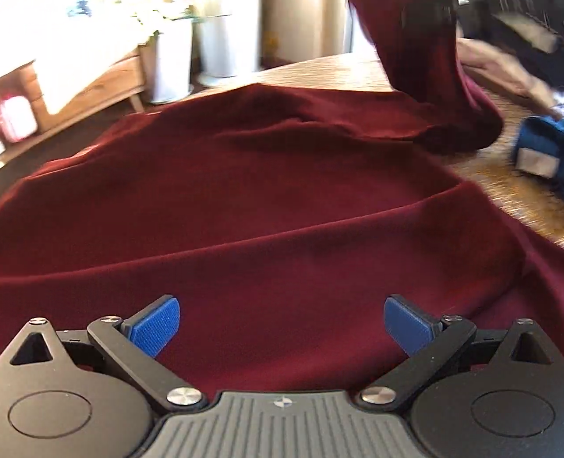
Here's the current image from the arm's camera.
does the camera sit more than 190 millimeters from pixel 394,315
no
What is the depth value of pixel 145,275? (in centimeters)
19.7 centimeters
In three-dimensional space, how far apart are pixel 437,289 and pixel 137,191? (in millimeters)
245 millimeters
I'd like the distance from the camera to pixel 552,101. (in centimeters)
40.6 centimeters
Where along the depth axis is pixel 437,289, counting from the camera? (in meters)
0.188 meters
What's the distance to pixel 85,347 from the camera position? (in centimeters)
8.1 centimeters
